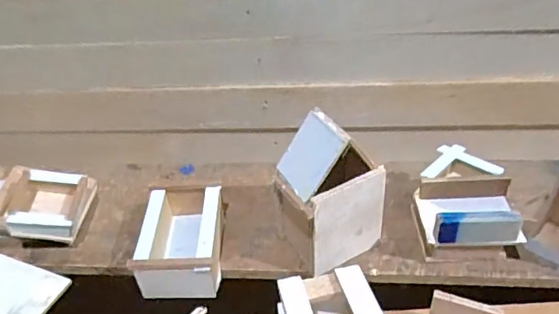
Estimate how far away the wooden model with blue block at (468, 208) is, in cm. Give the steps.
Endpoints: (459, 145), (459, 261)
Actual size: about 14.7 cm
Apparent size = 261 - 145 = 116 px
Focal length: about 500 px
Depth = focal length * actual size / apparent size = 500 * 14.7 / 116 = 63.4 cm
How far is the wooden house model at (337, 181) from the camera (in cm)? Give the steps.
Endpoints: (308, 112), (369, 249)
Actual size: about 17.8 cm
Apparent size = sqrt((369 - 308)^2 + (249 - 112)^2) = 150 px
Depth = focal length * actual size / apparent size = 500 * 17.8 / 150 = 59.3 cm
